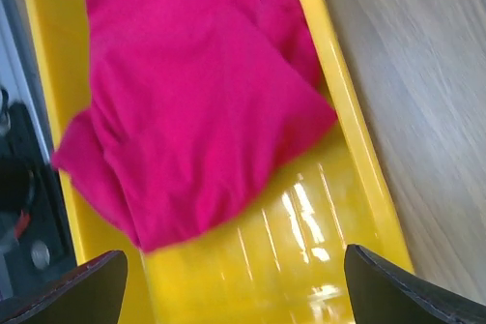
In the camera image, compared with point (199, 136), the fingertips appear lower.
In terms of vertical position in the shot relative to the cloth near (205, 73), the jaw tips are further down.
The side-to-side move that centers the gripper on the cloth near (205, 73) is 0.025 metres left.
